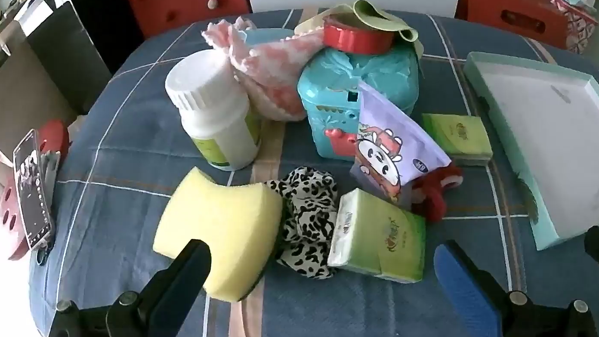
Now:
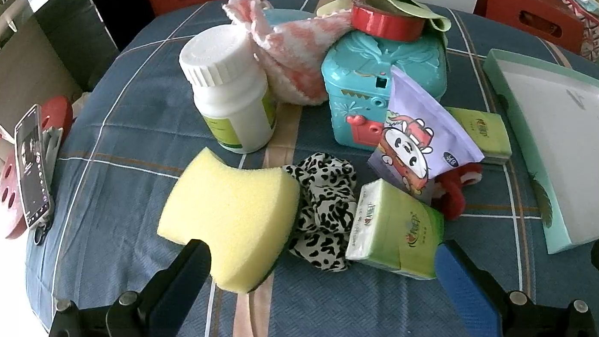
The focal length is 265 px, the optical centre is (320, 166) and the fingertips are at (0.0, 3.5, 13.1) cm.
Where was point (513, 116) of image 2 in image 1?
[494, 117]
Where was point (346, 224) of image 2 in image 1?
[327, 232]
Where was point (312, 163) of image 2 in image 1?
[295, 177]
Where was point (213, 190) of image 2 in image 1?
[202, 207]
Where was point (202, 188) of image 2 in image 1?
[192, 205]
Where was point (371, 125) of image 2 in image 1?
[348, 137]
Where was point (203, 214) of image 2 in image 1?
[194, 230]
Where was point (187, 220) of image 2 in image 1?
[180, 235]
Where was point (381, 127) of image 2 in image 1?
[356, 139]
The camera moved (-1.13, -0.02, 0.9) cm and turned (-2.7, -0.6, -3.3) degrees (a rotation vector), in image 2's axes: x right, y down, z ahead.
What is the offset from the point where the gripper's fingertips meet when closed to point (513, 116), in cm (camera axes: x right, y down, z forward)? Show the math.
Same point in image 1: (494, 117)
Lens distortion: too large to triangulate
Estimated depth: about 21.0 cm
Right of the camera: about 19.2 cm
Down from the camera: about -5.0 cm
From the fingertips = (right, down, depth) - fingertips = (19.2, -5.0, 21.0) - (0.0, 3.5, 13.1) = (19.2, -8.5, 7.9) cm
Between the fingers? no
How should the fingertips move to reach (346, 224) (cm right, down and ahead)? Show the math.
Same point in image 1: (327, 232)
Lens distortion: small
Without the rotation = (327, 232) rotated by (2.7, 0.6, 3.3) degrees = (326, 219)
Disparity in x = 326 - 346 = -20 px
Pixels from centre = 326 - 320 = 6 px
Depth = (focal length * move right - pixels from centre * move ahead) / disparity = (265 * (-1.13) - 6 * 0.9) / (-20) = (-299.45 - 5.4) / (-20) = -304.85 / (-20) = 15.2 cm
Right of the camera = (x - centre x) * depth / focal length = (346 - 320) * 15.2 / 265 = 1.5 cm
Down from the camera = (y - centre y) * depth / focal length = (224 - 166) * 15.2 / 265 = 3.3 cm
From the fingertips = (right, down, depth) - fingertips = (1.5, 3.3, 15.2) - (0.0, 3.5, 13.1) = (1.5, -0.2, 2.1) cm
Between the fingers? no
